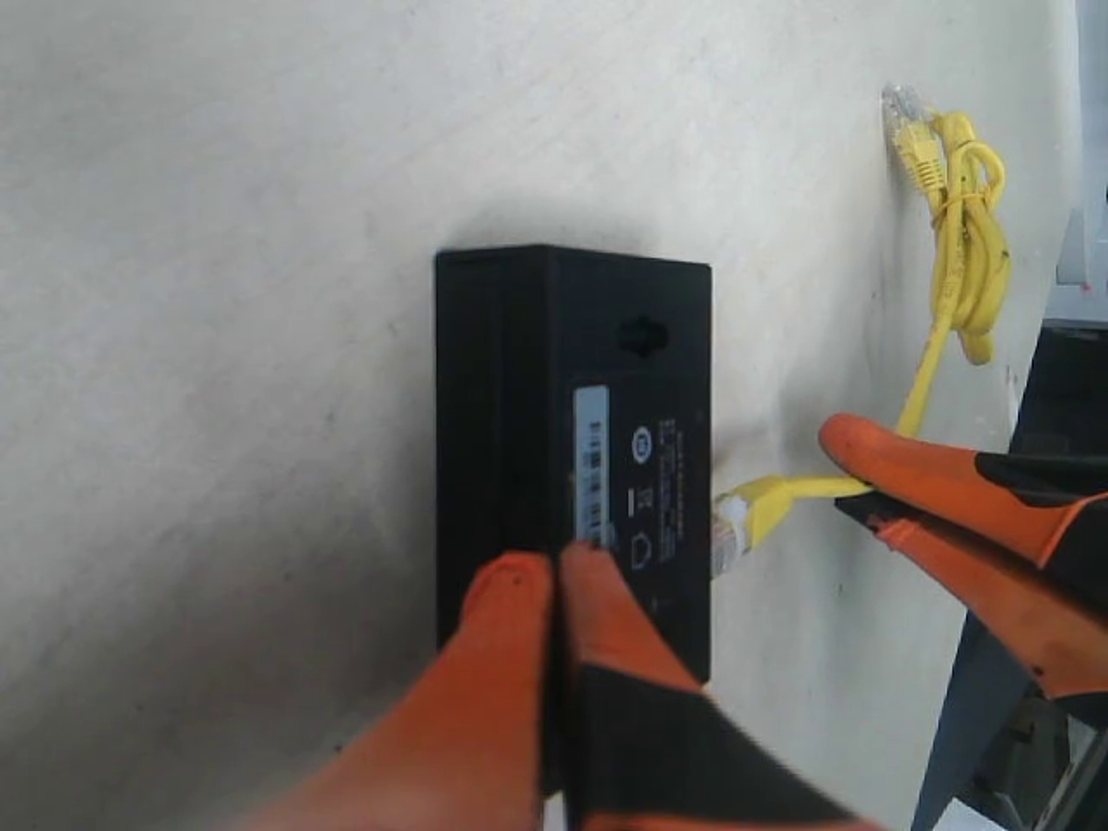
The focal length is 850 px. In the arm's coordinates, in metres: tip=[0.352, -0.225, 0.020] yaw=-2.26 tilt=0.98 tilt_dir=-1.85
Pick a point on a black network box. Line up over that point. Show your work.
Black network box: at (572, 418)
Going straight down, the gripper lands at: (422, 574)
Offset right in the image ≈ 0.005 m
Offset up in the image ≈ 0.026 m
Image right, in the arm's axes = (cos(yaw), sin(yaw)) = (cos(-2.26), sin(-2.26)) = (-0.636, -0.772)
Image up, in the arm's axes = (-sin(yaw), cos(yaw)) = (0.772, -0.636)
Move = offset right * image right + offset up * image up = 0.005 * (-0.636, -0.772) + 0.026 * (0.772, -0.636) = (0.017, -0.020) m
Target = tip + move = (0.352, -0.225) + (0.017, -0.020) = (0.369, -0.245) m
Distance to move = sqrt(0.017^2 + (-0.020)^2) = 0.026 m
Already lined up (within 0.02 m)? 0.026 >= 0.02, so no
